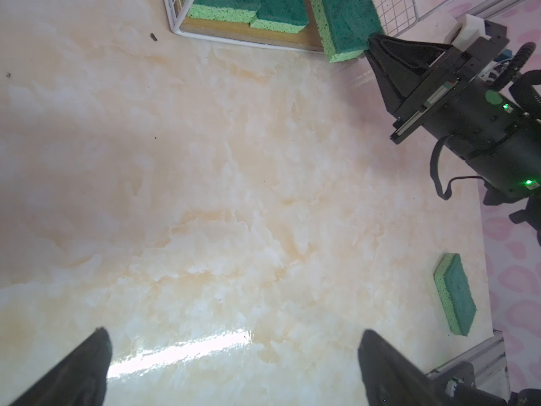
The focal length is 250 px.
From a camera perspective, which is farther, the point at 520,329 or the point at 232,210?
the point at 520,329

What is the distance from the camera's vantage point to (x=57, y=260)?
0.490 feet

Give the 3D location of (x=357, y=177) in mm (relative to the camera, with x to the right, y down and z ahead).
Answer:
(117, -33, 373)

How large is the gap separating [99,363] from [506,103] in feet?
1.150

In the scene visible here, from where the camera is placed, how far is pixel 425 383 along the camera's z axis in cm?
7.7

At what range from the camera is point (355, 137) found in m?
0.377

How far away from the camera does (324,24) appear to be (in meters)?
0.281

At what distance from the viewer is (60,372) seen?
6.4cm

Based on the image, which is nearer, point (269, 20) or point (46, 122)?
point (46, 122)

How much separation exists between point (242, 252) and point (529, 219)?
0.259 meters

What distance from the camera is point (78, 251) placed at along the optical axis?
0.516 feet

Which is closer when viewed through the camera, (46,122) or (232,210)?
(46,122)

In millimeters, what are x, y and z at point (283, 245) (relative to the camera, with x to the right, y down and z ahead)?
(11, 42, 275)

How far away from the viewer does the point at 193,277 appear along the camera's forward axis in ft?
0.685

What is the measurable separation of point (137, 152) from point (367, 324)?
33.9cm

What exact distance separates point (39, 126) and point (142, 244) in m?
0.102

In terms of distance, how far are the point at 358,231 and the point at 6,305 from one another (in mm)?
358

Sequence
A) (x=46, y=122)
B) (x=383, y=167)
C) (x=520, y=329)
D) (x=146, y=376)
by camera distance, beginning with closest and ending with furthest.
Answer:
1. (x=46, y=122)
2. (x=146, y=376)
3. (x=383, y=167)
4. (x=520, y=329)

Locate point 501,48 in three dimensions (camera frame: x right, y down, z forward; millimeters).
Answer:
(196, -125, 248)

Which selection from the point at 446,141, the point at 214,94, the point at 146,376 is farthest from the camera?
the point at 446,141

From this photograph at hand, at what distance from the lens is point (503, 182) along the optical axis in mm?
273

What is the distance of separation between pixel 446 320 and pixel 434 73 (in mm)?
426

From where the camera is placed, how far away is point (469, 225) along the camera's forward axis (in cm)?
62.0
